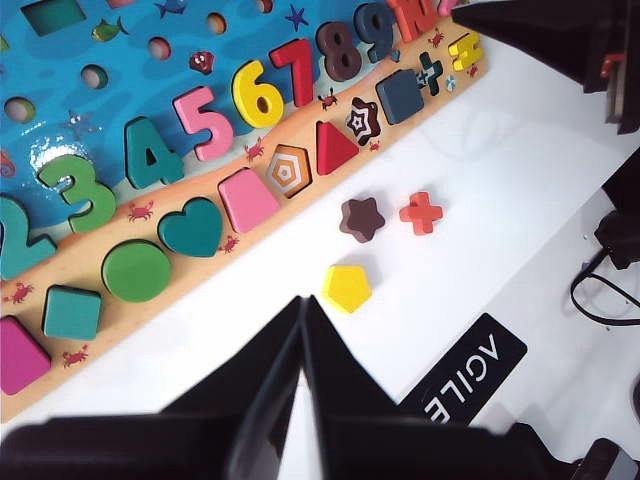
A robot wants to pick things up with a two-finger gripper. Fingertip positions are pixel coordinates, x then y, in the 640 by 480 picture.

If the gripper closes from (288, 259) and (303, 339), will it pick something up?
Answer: No

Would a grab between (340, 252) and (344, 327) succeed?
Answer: Yes

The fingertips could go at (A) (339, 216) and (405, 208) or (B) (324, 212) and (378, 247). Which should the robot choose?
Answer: B

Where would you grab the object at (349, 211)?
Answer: [[347, 186], [368, 255]]

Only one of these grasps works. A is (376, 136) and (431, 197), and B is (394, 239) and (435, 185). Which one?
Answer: B

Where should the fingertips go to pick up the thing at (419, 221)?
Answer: [[397, 190], [436, 235]]

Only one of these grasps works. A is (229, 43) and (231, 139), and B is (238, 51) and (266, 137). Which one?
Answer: B

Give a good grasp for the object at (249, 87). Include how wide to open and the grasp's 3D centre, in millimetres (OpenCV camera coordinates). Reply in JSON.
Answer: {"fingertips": [[223, 46], [280, 144]], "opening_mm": 67, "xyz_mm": [-47, -91, 287]}

